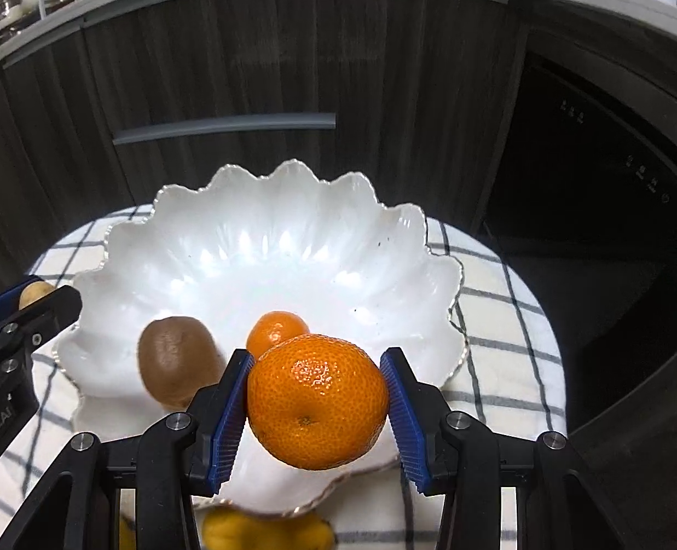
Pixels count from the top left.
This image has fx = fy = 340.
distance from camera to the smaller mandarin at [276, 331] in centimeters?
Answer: 21 cm
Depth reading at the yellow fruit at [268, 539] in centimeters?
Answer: 14 cm
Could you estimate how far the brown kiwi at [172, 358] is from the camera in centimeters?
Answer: 19 cm
